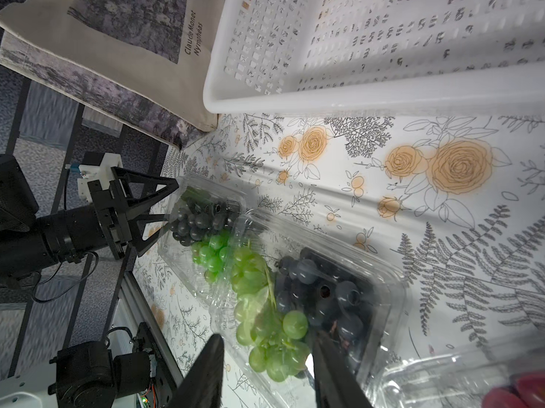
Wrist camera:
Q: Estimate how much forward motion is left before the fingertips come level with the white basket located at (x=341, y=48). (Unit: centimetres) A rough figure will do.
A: 27
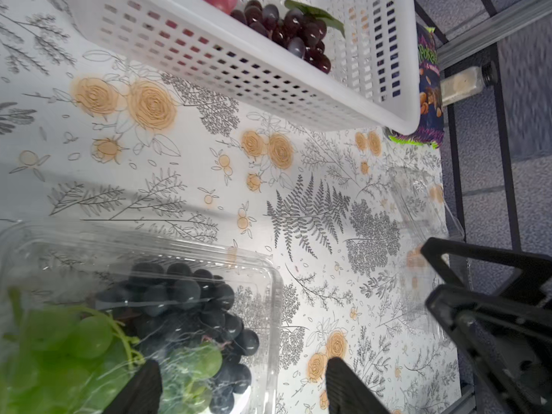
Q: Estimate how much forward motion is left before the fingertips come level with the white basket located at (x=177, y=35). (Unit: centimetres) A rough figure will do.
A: 13
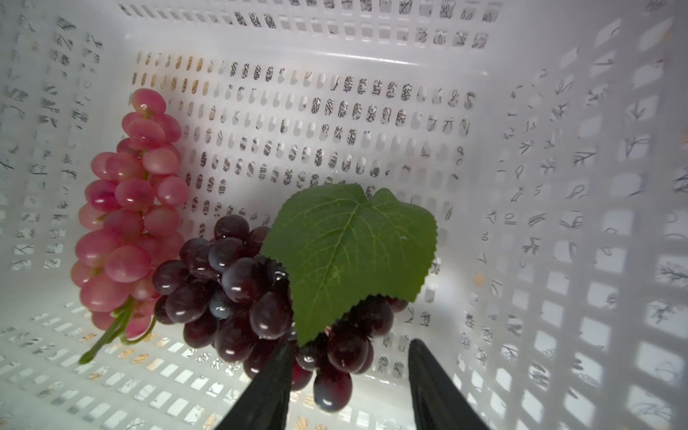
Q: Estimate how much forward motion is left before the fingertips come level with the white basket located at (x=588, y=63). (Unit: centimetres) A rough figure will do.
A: 5
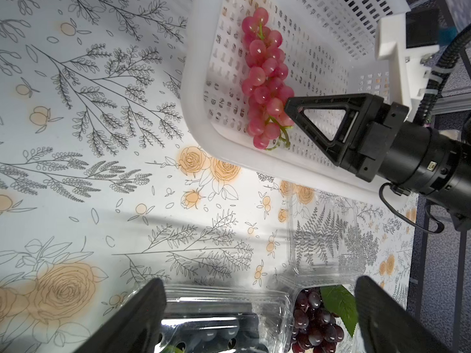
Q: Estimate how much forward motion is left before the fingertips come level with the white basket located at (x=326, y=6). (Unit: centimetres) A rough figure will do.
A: 30
